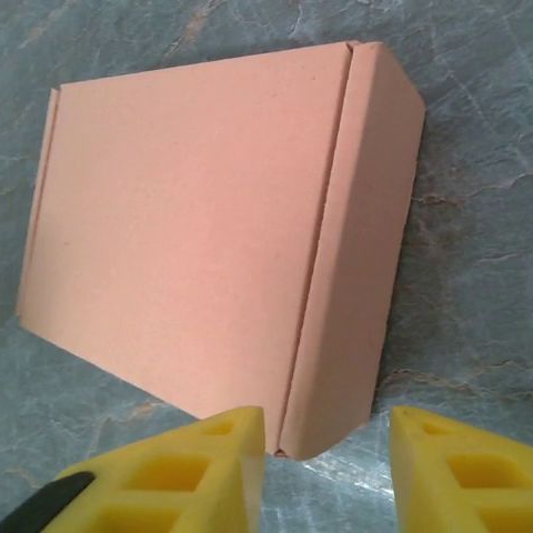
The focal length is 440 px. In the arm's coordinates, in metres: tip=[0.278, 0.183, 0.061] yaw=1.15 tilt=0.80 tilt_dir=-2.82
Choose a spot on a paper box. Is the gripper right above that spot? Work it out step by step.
Paper box: at (211, 232)
Spot straight below the gripper: (415, 392)
Error right in the image ≈ -0.040 m
Error up in the image ≈ 0.047 m
Image right, in the arm's axes = (cos(yaw), sin(yaw)) = (cos(1.15), sin(1.15)) = (0.408, 0.913)
Image up, in the arm's axes = (-sin(yaw), cos(yaw)) = (-0.913, 0.408)
Move = error right · image right + error up · image up = -0.040 · (0.408, 0.913) + 0.047 · (-0.913, 0.408) = (-0.059, -0.017) m
Target = tip + move = (0.278, 0.183) + (-0.059, -0.017) = (0.219, 0.166) m
Distance to move = √((-0.059)² + (-0.017)²) = 0.061 m
Lined up (within 0.02 m)? 0.061 ≥ 0.02, so no
